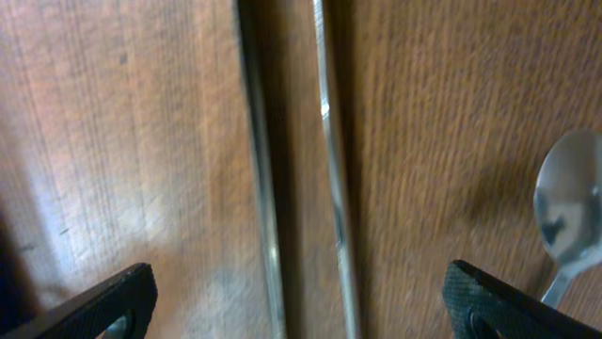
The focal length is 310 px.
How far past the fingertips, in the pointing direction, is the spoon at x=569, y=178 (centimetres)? 1.8 cm
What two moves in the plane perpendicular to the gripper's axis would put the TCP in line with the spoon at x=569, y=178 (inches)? right 3.5 in; up 1.0 in
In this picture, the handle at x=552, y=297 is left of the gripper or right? right
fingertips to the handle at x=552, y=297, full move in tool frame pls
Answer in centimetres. right 9.8 cm; down 2.4 cm; forward 1.4 cm
